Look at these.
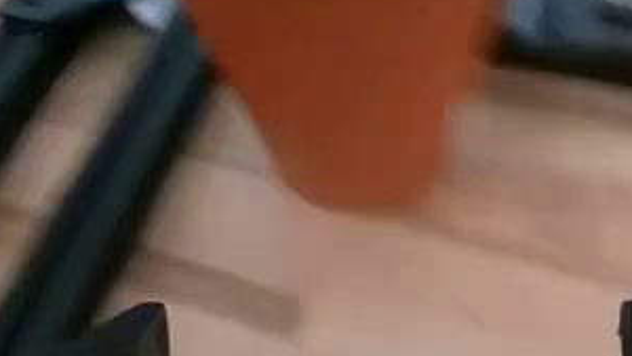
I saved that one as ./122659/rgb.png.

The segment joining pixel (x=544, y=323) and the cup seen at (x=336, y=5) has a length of 4.3 in.
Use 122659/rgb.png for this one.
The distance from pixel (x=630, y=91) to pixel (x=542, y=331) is 3.4 in.
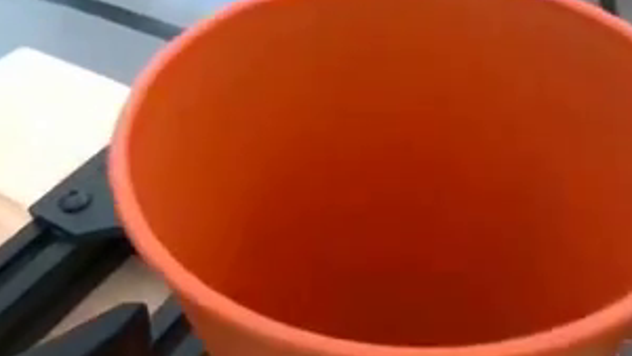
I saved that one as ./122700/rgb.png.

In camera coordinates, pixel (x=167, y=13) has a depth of 79.5 in.
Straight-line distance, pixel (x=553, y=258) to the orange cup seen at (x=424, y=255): 1.2 in.
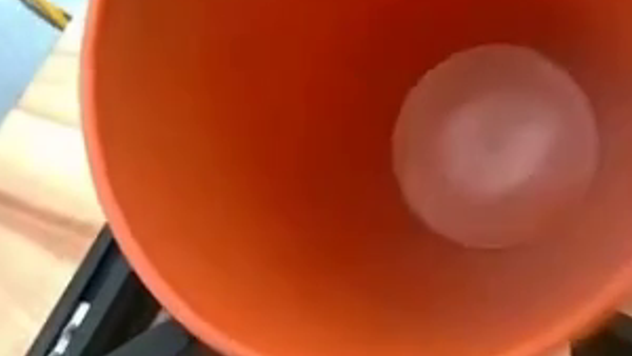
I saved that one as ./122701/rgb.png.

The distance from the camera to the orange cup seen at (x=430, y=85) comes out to 5.1 in.
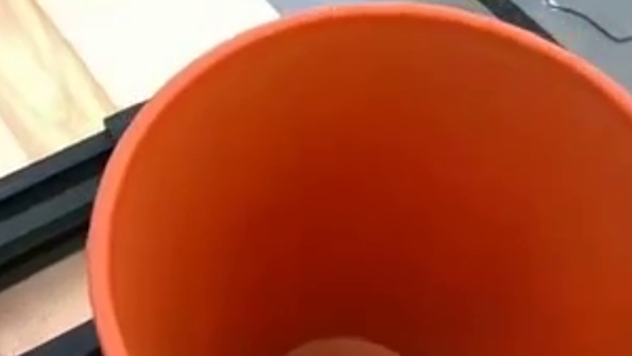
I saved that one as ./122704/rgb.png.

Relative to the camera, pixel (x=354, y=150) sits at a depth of 4.6 in.
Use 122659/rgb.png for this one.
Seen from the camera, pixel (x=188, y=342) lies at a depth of 7.3 in.
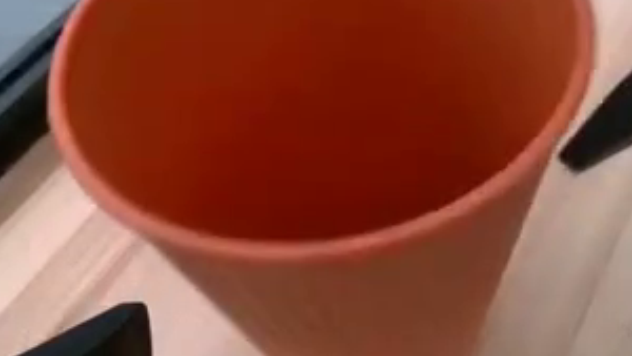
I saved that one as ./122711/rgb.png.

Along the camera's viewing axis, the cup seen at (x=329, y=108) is 6.3 in out.
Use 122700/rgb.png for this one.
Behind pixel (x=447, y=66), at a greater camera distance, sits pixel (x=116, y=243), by 3.4 in.
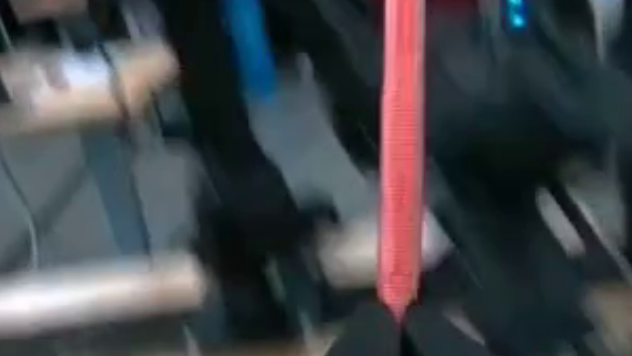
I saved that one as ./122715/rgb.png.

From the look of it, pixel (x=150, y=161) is 127.5 in from the camera.
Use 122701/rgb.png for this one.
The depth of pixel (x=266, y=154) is 4.1 in.
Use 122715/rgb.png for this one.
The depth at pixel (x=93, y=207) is 121.7 in.
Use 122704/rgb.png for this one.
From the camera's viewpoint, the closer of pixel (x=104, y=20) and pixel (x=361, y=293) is pixel (x=361, y=293).
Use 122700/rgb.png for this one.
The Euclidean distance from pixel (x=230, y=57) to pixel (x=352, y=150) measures 1.4 in.
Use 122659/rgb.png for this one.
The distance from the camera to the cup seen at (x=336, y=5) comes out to 4.6 in.
